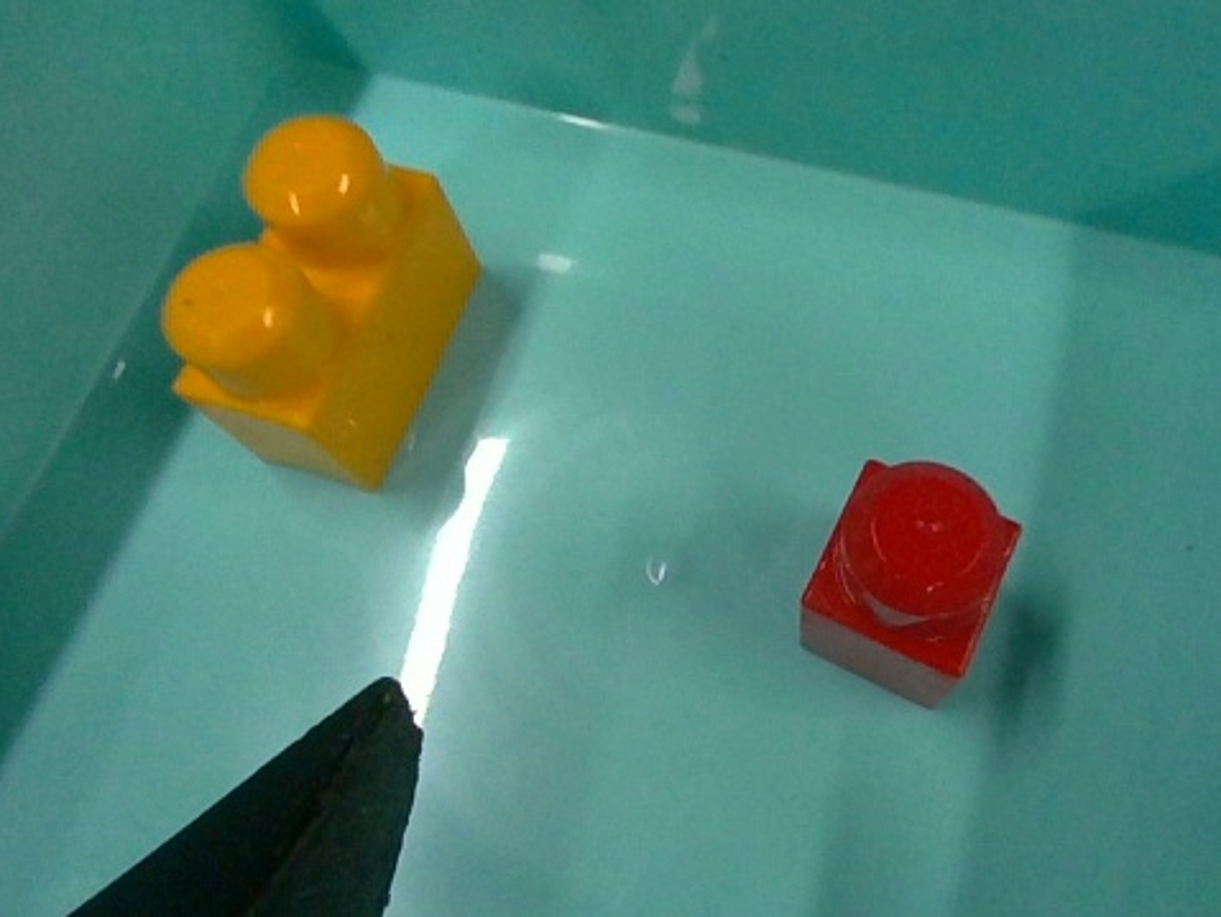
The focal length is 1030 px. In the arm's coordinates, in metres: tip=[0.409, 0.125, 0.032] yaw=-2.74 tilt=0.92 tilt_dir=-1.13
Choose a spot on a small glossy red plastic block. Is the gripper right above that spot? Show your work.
Small glossy red plastic block: at (913, 578)
Spot straight below the gripper: (821, 783)
Offset right in the image ≈ 0.014 m
Offset up in the image ≈ 0.026 m
Image right, in the arm's axes = (cos(yaw), sin(yaw)) = (cos(-2.74), sin(-2.74)) = (-0.920, -0.391)
Image up, in the arm's axes = (-sin(yaw), cos(yaw)) = (0.391, -0.920)
Move = offset right × image right + offset up × image up = 0.014 × (-0.920, -0.391) + 0.026 × (0.391, -0.920) = (-0.003, -0.029) m
Target = tip + move = (0.409, 0.125) + (-0.003, -0.029) = (0.406, 0.096) m
Length of the move = √((-0.003)² + (-0.029)²) = 0.029 m
Lined up (within 0.02 m)? 0.029 ≥ 0.02, so no
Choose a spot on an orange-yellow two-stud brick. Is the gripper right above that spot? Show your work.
Orange-yellow two-stud brick: at (323, 325)
Spot straight below the gripper: (821, 783)
Offset right in the image ≈ -0.095 m
Offset up in the image ≈ 0.078 m
Image right, in the arm's axes = (cos(yaw), sin(yaw)) = (cos(-2.74), sin(-2.74)) = (-0.920, -0.391)
Image up, in the arm's axes = (-sin(yaw), cos(yaw)) = (0.391, -0.920)
Move = offset right × image right + offset up × image up = -0.095 × (-0.920, -0.391) + 0.078 × (0.391, -0.920) = (0.118, -0.035) m
Target = tip + move = (0.409, 0.125) + (0.118, -0.035) = (0.527, 0.090) m
Length of the move = √(0.118² + (-0.035)²) = 0.123 m
Lined up (within 0.02 m)? 0.123 ≥ 0.02, so no
